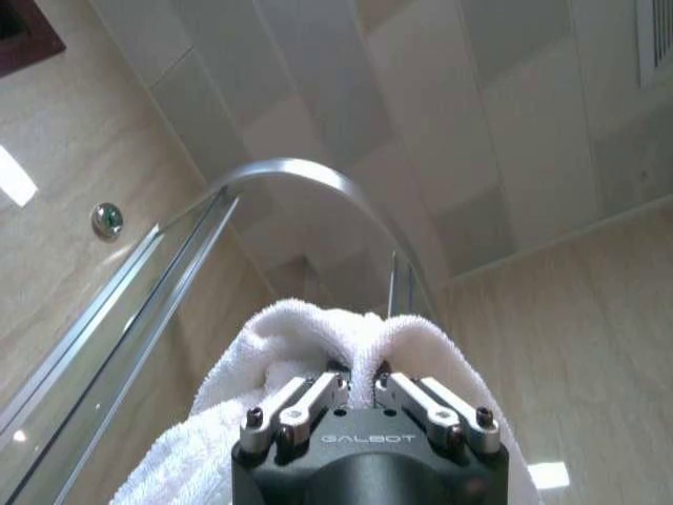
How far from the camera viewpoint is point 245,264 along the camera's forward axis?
5.436 ft

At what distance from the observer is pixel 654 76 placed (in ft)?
3.56

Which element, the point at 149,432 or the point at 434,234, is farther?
the point at 434,234

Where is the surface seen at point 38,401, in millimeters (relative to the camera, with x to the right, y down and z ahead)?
(-768, 277, 875)

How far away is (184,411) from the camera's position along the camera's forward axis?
121.5 cm

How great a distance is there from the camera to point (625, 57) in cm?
107.7

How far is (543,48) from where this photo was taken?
1.10m

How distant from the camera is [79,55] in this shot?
1204 millimetres

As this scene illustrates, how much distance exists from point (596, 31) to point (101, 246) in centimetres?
164.7

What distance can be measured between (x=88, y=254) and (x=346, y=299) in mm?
1029

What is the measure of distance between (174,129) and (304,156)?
0.57 m

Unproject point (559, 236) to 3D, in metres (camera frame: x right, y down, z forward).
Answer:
(0.889, -0.062, 1.376)

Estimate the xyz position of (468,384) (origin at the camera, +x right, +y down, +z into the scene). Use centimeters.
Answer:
(7.9, 5.8, 20.9)

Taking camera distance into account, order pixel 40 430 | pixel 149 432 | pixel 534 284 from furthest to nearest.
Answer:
pixel 534 284 → pixel 149 432 → pixel 40 430

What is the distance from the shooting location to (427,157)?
1318 millimetres

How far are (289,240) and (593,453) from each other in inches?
48.07

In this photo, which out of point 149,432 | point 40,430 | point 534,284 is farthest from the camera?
point 534,284

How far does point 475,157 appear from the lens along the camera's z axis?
1.29 metres

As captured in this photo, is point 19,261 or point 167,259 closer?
point 19,261

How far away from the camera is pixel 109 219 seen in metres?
1.14

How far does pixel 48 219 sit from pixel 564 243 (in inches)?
70.58

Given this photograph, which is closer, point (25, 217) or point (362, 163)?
point (25, 217)

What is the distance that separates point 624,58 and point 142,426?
1756 mm
